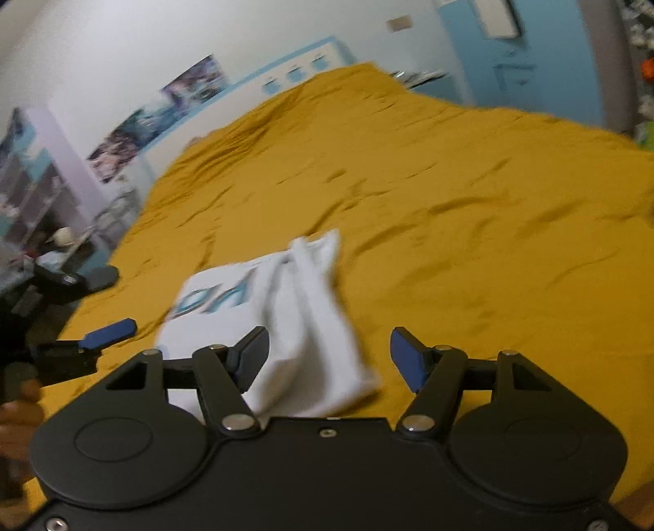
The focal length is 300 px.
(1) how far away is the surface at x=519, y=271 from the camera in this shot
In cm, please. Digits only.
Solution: 19
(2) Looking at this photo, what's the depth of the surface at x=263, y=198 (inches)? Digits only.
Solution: 27
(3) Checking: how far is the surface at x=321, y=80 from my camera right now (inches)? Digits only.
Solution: 55
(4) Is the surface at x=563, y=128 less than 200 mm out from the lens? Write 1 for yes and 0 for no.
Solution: 0
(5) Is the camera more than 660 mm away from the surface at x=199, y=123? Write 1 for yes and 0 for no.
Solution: 1
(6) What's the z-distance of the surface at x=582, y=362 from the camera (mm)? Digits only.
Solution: 115
